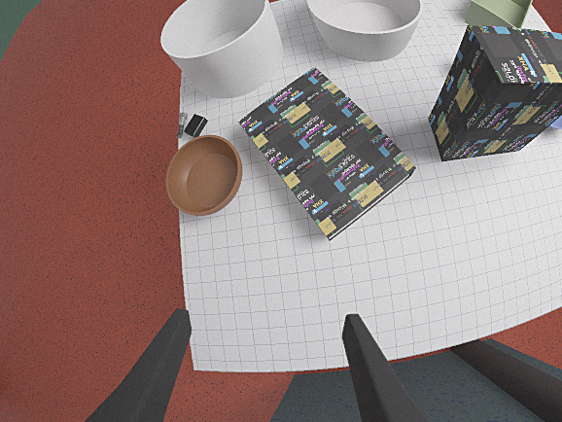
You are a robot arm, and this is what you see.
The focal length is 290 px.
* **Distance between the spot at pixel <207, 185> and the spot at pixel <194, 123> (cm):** 9.6
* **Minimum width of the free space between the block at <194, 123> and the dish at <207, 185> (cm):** 2.1
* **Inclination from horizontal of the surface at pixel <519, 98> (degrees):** 90
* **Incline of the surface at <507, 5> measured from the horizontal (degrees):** 1
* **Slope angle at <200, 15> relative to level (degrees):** 90
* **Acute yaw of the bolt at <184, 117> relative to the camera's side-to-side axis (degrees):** 86
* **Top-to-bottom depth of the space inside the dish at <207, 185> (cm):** 2.8
